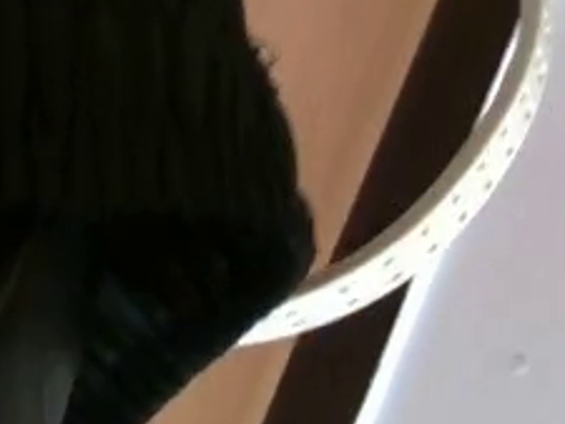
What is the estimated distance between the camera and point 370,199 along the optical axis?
2.440ft

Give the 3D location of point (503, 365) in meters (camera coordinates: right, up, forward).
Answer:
(0.174, -0.119, 0.617)

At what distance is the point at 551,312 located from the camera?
60.0cm

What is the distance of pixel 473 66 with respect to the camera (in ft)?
2.301

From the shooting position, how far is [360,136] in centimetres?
73.4

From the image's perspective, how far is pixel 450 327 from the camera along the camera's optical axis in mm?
657

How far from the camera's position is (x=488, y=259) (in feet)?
2.128

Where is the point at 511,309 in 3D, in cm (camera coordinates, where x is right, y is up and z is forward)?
(18.2, -7.7, 62.4)

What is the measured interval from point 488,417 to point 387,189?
222mm

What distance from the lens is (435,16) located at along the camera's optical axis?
2.440 feet

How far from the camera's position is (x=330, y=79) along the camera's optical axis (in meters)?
0.690

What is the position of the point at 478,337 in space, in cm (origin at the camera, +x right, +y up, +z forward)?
(15.9, -10.0, 63.7)

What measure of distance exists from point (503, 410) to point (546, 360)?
0.051 meters

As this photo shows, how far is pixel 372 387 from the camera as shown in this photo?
689 millimetres

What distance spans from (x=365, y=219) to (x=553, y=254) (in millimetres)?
182
